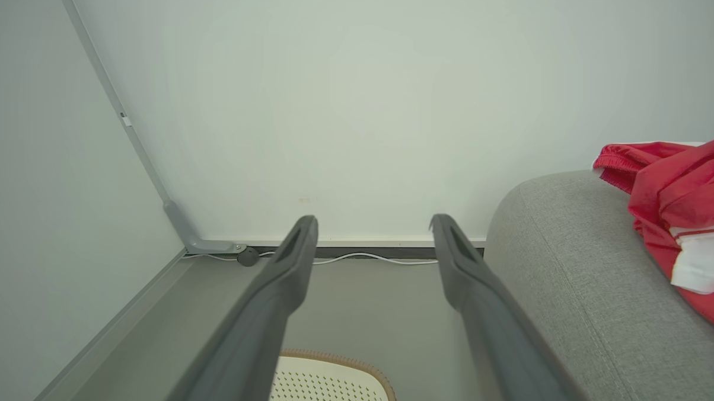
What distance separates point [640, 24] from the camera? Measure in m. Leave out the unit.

0.45

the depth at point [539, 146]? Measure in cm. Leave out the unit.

60

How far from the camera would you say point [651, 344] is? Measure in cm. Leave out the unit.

22

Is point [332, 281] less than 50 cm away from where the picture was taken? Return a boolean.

False

